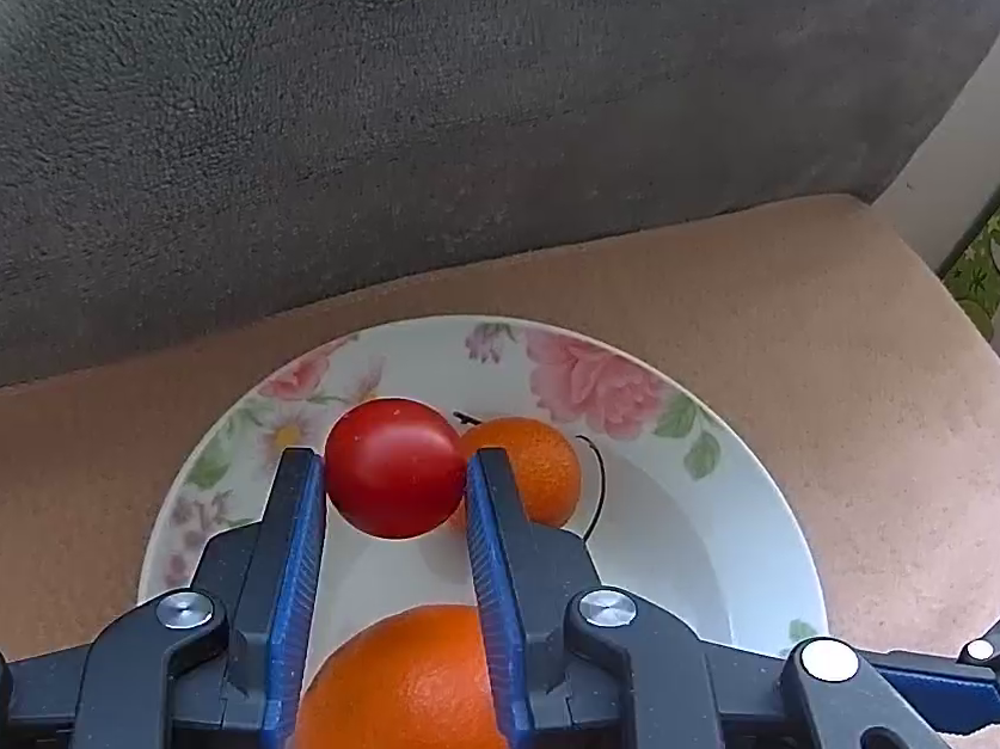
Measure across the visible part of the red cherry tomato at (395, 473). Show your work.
Physical size ≈ 2.4 cm
Endpoints: (395, 399), (395, 538)
Size in the image = 538 - 399 = 139 px
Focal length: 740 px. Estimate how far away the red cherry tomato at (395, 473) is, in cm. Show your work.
Distance = focal length × physical size / size in the image = 740 × 2.4 / 139 = 12.8 cm
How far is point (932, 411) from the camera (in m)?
0.271
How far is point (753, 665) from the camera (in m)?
0.071
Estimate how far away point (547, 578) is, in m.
0.086
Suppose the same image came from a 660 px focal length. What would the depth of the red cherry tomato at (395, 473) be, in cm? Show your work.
Distance = focal length × physical size / size in the image = 660 × 2.4 / 139 = 11.4 cm
